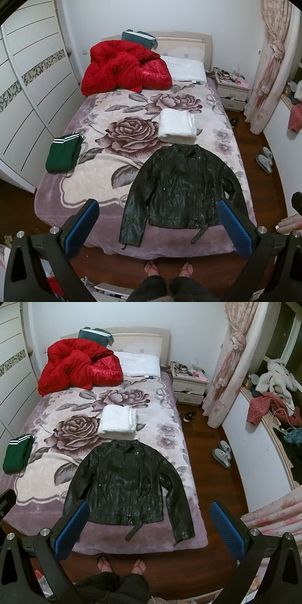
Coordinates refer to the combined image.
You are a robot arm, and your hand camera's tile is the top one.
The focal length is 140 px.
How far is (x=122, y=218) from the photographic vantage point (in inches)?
25.00

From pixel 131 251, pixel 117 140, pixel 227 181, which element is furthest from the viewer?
pixel 117 140

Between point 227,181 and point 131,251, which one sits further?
point 227,181

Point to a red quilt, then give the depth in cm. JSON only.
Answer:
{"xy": [124, 67], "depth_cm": 122.2}

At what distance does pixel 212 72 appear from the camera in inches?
59.24

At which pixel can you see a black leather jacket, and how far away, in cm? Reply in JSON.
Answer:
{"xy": [180, 188], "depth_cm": 72.1}

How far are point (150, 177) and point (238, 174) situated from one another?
1.780 feet

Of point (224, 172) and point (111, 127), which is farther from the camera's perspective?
point (111, 127)

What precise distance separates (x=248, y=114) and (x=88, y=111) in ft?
6.342

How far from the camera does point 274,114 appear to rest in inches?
45.71

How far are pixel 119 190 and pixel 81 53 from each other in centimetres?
213.4

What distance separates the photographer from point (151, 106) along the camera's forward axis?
1.206 metres

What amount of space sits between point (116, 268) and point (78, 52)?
2691 mm

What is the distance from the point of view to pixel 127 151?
0.913 m

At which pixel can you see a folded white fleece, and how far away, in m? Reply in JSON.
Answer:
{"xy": [177, 126], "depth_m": 0.886}

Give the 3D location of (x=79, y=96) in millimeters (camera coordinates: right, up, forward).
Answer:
(-1157, 891, 1977)

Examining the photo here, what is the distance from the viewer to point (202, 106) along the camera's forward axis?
115.7 centimetres

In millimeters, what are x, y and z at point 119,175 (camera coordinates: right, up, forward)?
(-185, -144, 806)

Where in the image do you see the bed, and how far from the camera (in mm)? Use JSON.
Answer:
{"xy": [92, 185], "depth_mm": 776}

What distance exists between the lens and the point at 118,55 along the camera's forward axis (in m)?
1.218

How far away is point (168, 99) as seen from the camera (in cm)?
123.8

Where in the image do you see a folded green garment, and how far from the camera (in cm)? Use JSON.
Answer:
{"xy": [63, 154], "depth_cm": 88.2}
